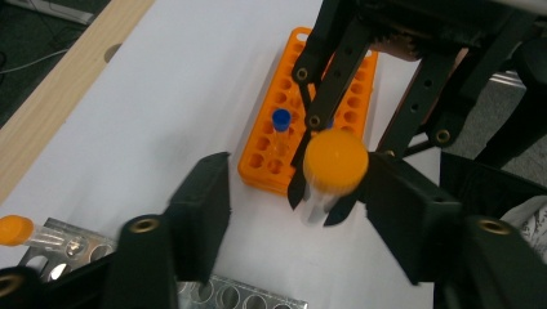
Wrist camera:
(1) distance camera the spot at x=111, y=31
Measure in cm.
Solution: 48.2
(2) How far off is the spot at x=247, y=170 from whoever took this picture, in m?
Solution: 0.303
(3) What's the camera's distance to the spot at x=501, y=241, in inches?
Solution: 2.4
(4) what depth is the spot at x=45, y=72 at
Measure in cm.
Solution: 125.0
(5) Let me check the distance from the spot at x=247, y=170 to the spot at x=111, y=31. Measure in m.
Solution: 0.386
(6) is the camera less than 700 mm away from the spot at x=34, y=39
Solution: No
